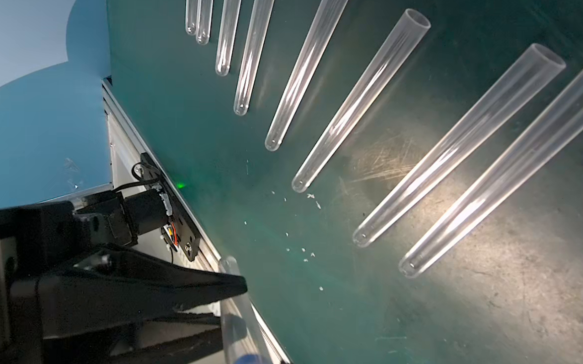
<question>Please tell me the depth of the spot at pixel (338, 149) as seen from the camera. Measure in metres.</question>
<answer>0.257 m</answer>
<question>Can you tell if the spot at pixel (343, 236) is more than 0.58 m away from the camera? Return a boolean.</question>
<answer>false</answer>
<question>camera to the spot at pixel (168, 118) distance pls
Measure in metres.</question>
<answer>0.467 m</answer>
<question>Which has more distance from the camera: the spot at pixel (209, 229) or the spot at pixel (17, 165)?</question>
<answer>the spot at pixel (17, 165)</answer>
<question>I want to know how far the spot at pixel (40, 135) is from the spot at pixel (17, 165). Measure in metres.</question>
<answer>0.085 m</answer>
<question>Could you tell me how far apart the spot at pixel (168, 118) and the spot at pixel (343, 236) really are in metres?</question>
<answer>0.317 m</answer>
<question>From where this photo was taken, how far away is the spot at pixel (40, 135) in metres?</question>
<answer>0.619 m</answer>
